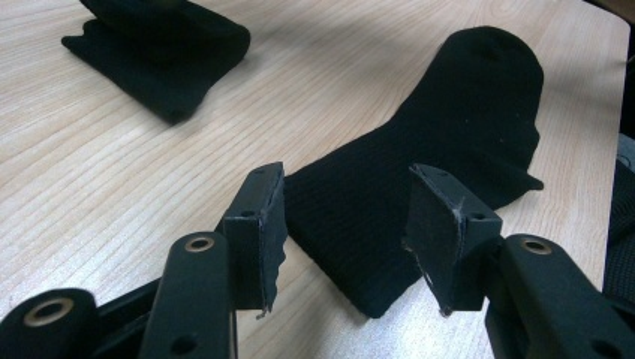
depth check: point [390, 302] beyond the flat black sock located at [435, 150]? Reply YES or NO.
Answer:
NO
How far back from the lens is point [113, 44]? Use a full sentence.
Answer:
Relative to the camera, point [113, 44] sits at a depth of 17.6 cm.
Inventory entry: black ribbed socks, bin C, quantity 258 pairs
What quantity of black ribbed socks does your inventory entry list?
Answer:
The entry lists 258 pairs.
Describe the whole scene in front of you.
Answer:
Two dark gripper fingers reach in from the bottom of the view over a light wood-grain tabletop. A black sock lies flat near the fingertips, and another piece of black fabric, folded over, sits toward the upper left. The table's edge is visible on the right, with something dark beyond it.
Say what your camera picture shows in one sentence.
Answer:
A gripper with two dark fingers is held over a black sock on a light wooden table, with a folded black piece of fabric nearby.
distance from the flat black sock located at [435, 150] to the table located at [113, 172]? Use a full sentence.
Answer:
distance from the flat black sock located at [435, 150] to the table located at [113, 172] is roughly 16.4 cm
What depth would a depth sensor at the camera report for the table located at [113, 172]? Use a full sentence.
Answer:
From the lens, the table located at [113, 172] is about 14.5 cm away.
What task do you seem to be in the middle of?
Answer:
Picking up or folding socks
